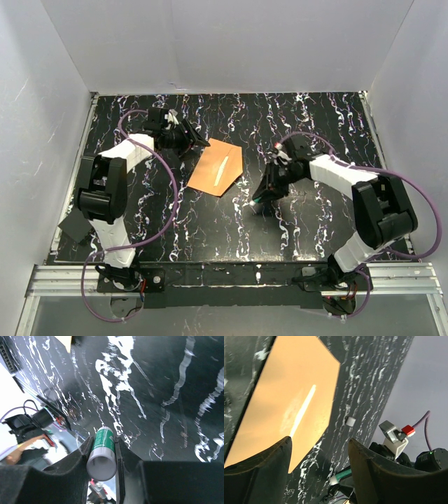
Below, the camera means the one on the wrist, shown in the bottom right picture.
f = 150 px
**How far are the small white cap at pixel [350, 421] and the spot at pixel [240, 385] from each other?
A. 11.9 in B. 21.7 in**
A

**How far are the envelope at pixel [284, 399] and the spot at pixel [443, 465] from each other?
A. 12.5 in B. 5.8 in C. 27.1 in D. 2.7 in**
A

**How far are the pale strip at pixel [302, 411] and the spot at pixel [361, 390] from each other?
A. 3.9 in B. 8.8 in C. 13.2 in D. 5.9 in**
B

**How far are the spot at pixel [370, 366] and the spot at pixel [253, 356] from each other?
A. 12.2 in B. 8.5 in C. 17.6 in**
A

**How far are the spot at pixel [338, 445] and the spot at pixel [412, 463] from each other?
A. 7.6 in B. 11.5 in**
A

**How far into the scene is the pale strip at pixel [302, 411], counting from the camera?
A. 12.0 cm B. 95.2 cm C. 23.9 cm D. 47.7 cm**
C

